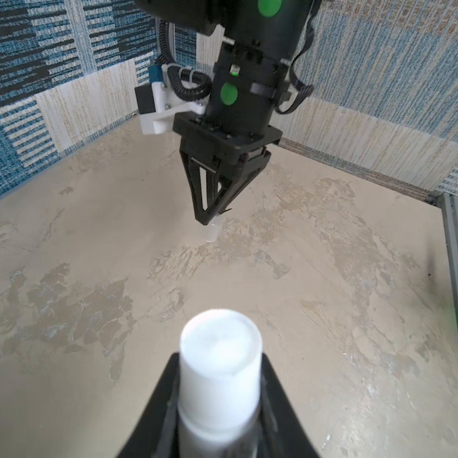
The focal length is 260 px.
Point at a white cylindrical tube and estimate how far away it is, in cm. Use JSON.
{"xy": [220, 360], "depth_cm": 6.6}
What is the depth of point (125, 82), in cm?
61.7
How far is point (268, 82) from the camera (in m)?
0.194
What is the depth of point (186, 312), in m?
0.337
